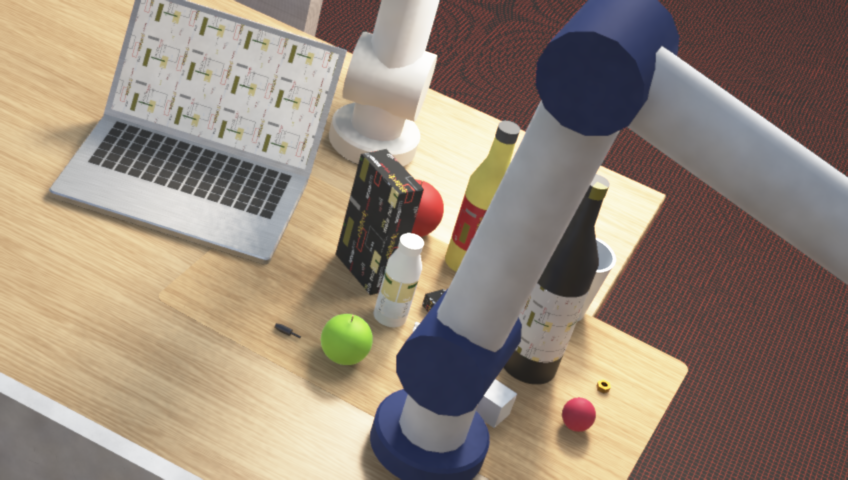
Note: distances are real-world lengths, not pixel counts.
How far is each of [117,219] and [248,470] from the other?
46.0 cm

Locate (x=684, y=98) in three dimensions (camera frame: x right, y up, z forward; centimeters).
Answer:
(24.2, 13.1, 137.0)

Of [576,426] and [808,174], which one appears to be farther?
[576,426]

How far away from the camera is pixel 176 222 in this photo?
1.967 metres

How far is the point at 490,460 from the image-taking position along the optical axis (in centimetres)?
177.4

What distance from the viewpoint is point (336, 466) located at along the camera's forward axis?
1.708 metres

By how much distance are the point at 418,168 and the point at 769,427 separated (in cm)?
136.4

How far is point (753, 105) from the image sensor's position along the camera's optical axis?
171.43 inches

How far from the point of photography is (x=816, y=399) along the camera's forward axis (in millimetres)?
3342

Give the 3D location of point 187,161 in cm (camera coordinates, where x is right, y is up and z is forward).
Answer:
(-33.3, 11.0, 207.7)

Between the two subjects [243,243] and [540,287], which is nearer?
[540,287]

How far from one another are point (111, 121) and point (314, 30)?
116.2 cm

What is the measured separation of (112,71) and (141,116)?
0.153m

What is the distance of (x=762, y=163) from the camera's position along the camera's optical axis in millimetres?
1363

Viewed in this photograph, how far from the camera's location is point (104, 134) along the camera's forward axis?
2083 millimetres

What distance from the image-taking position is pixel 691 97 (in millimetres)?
1370

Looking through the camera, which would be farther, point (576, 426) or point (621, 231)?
point (621, 231)
